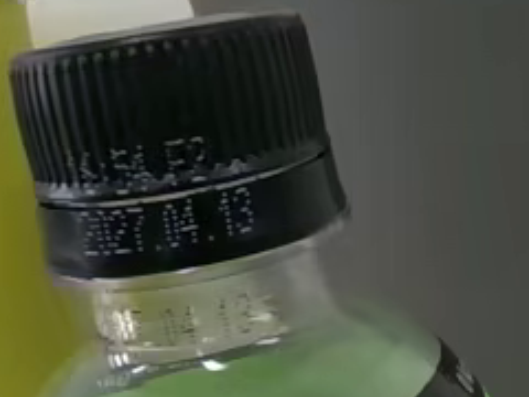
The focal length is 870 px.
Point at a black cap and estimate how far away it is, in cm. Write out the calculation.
Location: (199, 142)
Endpoints: (34, 176), (320, 112)
Size in pixels = sqrt((320 - 34)**2 + (176 - 112)**2) = 293 px
True size ~ 2.8 cm
Depth = focal length * true size / size in pixels = 870 * 2.8 / 293 = 8.3 cm
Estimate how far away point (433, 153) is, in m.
0.199
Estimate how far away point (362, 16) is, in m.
0.189
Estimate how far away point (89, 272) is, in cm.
8.1
